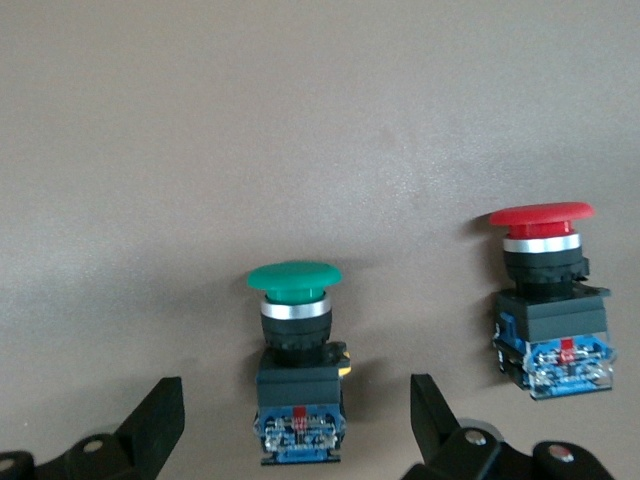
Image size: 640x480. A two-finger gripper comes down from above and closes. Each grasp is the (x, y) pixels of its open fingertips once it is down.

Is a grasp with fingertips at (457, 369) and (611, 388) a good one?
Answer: Yes

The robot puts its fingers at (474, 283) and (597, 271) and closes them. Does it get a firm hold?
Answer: Yes

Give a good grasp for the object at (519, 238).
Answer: [[471, 303], [601, 282]]

